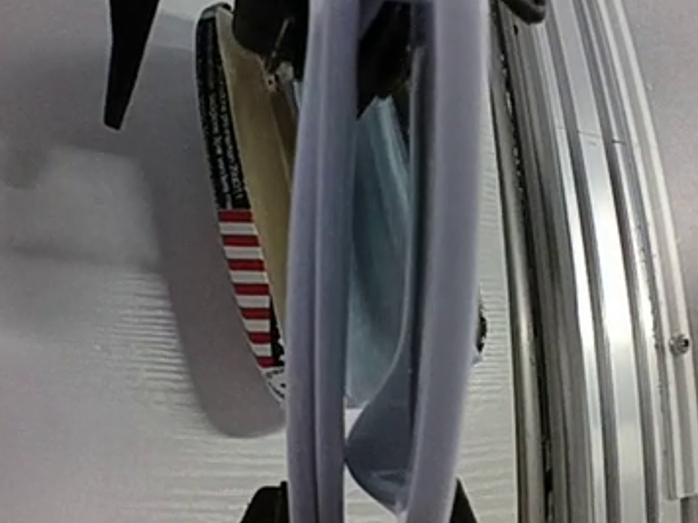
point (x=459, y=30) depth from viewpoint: 6.5 centimeters.
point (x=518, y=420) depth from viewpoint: 30.3 centimeters.
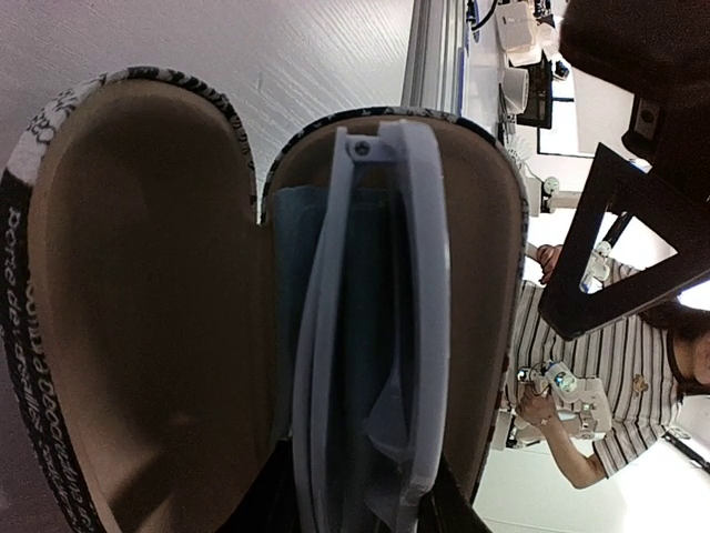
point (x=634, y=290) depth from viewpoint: 9.2 centimeters.
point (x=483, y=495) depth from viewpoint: 135.3 centimeters.
